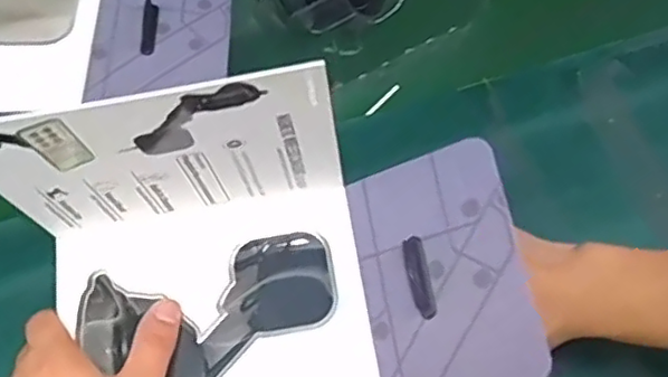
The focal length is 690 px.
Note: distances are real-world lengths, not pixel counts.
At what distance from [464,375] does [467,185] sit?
111mm

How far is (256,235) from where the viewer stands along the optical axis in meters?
0.456

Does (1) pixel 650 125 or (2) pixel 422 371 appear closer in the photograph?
(2) pixel 422 371

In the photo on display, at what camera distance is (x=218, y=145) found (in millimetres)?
387

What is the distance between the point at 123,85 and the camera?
1.681ft

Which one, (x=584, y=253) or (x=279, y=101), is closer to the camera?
(x=279, y=101)

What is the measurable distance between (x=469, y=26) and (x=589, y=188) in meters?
0.199

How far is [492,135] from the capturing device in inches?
23.55

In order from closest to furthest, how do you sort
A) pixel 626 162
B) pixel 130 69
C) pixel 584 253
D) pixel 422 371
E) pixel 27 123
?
1. pixel 27 123
2. pixel 422 371
3. pixel 584 253
4. pixel 130 69
5. pixel 626 162

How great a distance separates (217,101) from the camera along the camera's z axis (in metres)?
0.342

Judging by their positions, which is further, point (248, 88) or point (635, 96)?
point (635, 96)

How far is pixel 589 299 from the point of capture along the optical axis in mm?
446

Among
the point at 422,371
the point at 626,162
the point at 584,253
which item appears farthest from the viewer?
the point at 626,162

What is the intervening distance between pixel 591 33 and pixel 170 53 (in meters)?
0.525

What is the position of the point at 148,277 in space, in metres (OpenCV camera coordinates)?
(-0.122, 0.058, 0.454)

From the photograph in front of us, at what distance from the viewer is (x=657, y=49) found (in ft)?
2.099

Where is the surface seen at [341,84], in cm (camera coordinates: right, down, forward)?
(0.7, -9.4, 62.6)

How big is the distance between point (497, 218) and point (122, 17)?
0.336m

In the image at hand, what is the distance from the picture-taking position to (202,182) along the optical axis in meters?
0.428

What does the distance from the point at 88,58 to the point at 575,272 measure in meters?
0.385

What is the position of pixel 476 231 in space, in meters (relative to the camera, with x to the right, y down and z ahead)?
(0.084, 0.025, 0.407)

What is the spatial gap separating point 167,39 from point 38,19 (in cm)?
17.1

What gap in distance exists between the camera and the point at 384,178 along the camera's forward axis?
17.64 inches
